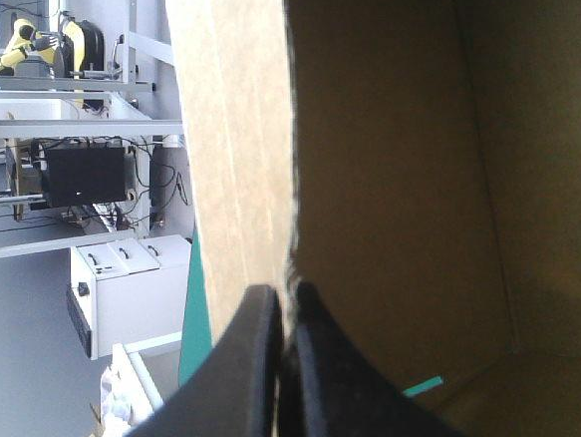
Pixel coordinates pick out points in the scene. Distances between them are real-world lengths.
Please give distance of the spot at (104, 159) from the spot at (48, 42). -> Roughly 5.8 feet
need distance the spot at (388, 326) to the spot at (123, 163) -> Roughly 14.8 feet
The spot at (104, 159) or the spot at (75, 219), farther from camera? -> The spot at (75, 219)
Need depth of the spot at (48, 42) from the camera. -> Roughly 16.6 feet
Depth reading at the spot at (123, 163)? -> Roughly 14.5 feet
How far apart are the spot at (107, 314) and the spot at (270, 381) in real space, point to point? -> Roughly 10.6 feet
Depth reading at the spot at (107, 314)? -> Roughly 10.0 feet
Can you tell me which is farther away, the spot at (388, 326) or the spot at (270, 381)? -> The spot at (388, 326)
